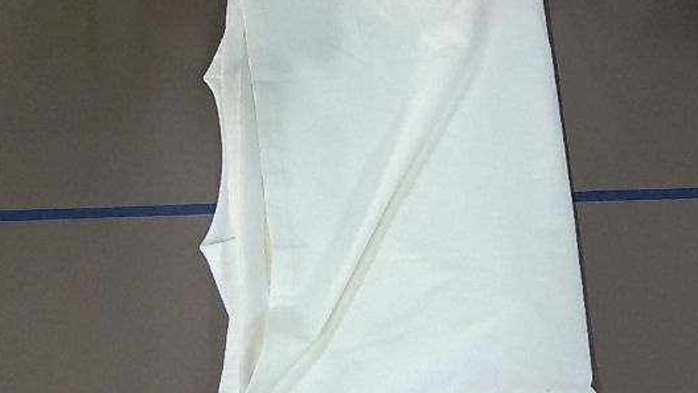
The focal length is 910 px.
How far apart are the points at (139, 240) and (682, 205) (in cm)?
49.5
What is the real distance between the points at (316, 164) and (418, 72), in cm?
13.1
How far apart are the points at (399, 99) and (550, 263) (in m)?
0.21
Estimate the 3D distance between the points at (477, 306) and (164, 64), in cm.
38.1
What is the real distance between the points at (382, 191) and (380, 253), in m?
0.06
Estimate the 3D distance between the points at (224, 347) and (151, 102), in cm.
24.5
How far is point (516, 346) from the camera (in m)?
0.76
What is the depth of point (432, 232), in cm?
81.3
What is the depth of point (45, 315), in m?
0.78
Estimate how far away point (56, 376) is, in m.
0.76
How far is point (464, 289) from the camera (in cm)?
78.1
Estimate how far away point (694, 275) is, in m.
0.82
